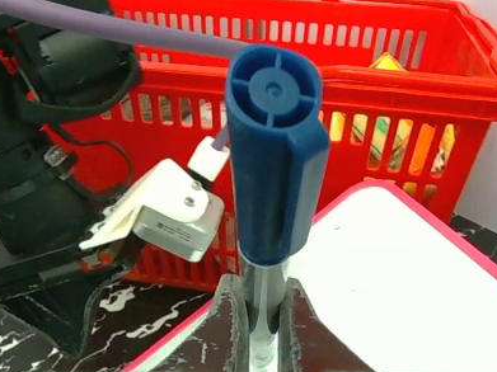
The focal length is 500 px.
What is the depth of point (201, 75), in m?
0.335
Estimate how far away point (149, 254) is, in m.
0.467
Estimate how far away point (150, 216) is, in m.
0.264
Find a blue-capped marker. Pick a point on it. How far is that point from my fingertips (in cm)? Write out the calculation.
Where the fingertips would meet: pixel (266, 292), depth ≈ 14.9 cm
Blue-capped marker: pixel (280, 139), depth ≈ 6.2 cm
Forward = object depth − fingertip depth = 6.2 − 14.9 = -8.7 cm
Right of the fingertips ≈ 0.3 cm
Down from the fingertips ≈ -3.0 cm
Distance = √(forward² + right² + down²) = √((-8.7)² + 0.3² + (-3.0)²) = 9.2 cm
